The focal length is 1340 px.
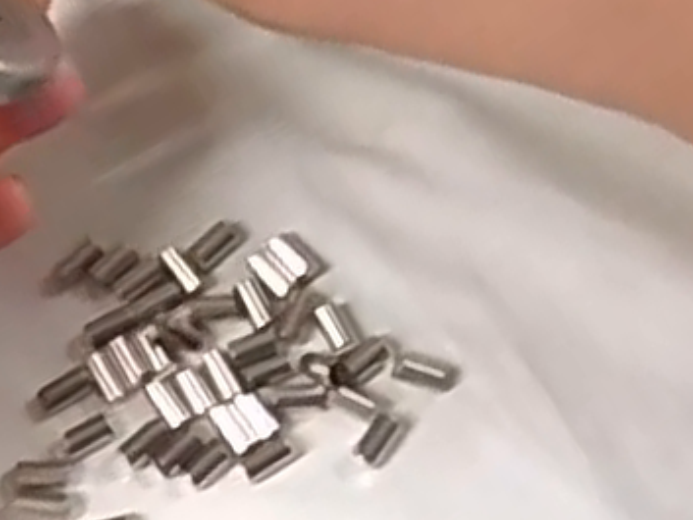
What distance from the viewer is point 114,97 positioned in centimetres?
29.3

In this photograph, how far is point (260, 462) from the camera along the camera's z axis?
0.271 meters

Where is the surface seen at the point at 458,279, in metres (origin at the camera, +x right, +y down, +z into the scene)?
(0.023, 0.004, 0.288)

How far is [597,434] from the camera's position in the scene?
0.281 meters

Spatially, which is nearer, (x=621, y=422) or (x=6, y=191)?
(x=6, y=191)

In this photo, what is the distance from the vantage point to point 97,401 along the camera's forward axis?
0.897ft

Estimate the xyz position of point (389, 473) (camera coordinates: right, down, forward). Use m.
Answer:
(0.009, 0.044, 0.276)

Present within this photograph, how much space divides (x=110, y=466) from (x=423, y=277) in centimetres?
7.7

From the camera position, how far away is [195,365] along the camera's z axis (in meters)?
0.276

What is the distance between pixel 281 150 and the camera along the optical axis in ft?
0.957

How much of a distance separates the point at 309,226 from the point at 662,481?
90mm

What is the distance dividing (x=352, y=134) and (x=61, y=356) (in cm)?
7.8

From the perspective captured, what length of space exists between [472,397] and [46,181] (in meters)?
0.102

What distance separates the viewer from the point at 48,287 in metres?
0.283

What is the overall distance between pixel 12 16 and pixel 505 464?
5.22 inches

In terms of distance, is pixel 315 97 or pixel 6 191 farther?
pixel 315 97

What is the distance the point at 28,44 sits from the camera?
235 millimetres

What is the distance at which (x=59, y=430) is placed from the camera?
0.271 metres

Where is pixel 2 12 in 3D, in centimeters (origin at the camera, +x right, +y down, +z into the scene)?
(-6.1, -4.4, 23.4)
